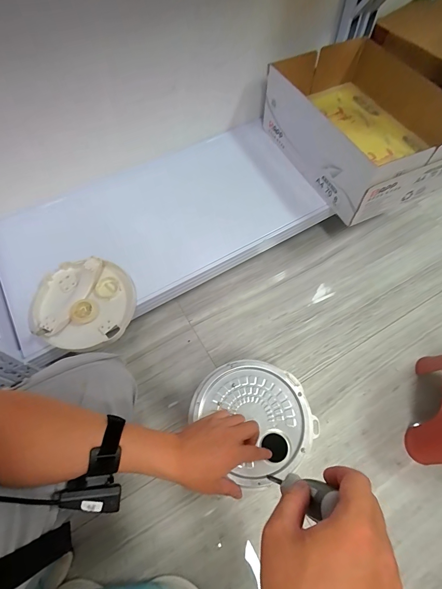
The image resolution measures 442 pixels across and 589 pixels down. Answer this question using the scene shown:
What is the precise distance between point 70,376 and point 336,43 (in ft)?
3.44

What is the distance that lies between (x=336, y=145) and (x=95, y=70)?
0.52m

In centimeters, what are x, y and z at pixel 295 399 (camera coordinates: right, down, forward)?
(12.6, 17.8, 53.3)

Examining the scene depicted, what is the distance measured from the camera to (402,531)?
1.964 ft

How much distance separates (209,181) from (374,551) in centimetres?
94.1

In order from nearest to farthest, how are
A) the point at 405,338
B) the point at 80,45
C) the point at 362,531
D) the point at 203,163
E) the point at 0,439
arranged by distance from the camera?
1. the point at 362,531
2. the point at 0,439
3. the point at 80,45
4. the point at 405,338
5. the point at 203,163

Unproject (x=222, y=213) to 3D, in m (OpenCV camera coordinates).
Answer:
(0.004, -0.271, 1.056)

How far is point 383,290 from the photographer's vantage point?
2.774 feet

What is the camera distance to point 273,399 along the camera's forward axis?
53.4 cm

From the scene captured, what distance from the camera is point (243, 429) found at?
462 millimetres

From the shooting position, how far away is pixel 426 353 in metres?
0.76

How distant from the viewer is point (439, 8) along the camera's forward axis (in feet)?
3.02

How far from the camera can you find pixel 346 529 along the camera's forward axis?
0.688 feet

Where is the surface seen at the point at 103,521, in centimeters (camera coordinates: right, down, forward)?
(-23.1, 44.6, 61.6)

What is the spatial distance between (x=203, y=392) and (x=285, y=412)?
141 millimetres

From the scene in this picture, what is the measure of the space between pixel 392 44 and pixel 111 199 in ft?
3.00

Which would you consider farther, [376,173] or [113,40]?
[376,173]

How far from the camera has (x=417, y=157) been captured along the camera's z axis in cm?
64.8

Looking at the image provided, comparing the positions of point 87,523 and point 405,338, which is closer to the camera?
point 87,523

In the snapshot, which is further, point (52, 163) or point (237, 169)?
point (237, 169)

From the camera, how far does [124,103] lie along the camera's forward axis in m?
0.74

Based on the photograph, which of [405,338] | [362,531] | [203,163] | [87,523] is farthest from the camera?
[203,163]

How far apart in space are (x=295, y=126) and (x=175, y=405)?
0.75 m
